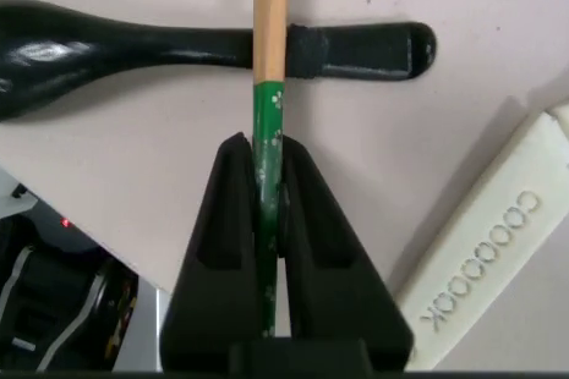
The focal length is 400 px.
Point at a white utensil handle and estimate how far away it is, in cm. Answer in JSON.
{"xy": [492, 269], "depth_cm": 13.4}
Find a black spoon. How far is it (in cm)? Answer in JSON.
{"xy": [89, 43], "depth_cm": 11.4}
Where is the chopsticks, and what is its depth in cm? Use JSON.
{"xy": [271, 12], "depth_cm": 10.8}
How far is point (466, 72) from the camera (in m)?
0.141
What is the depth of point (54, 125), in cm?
14.2
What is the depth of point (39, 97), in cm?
12.2
